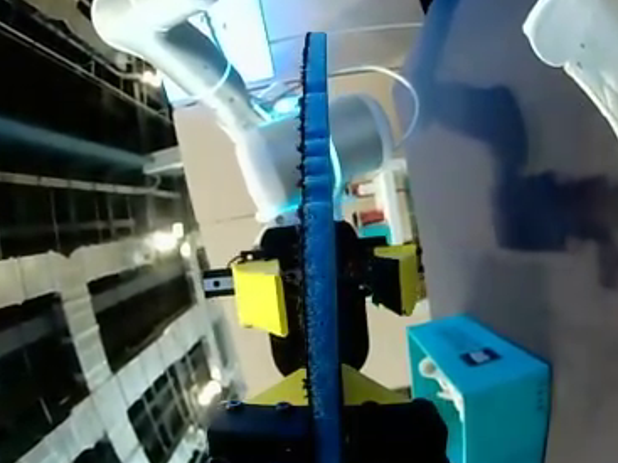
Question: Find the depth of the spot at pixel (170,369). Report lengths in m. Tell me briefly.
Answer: 5.44m from the camera.

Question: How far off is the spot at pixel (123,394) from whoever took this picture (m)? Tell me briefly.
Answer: Close to 4.14m.

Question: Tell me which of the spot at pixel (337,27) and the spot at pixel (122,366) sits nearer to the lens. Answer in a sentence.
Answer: The spot at pixel (337,27) is the nearer one.

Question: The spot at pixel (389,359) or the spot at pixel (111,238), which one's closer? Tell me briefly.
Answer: The spot at pixel (389,359), it seems.

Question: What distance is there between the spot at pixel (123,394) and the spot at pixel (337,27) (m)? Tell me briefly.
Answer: Somewhere around 5.03m.

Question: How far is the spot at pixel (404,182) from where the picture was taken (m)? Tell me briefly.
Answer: About 1.87m.

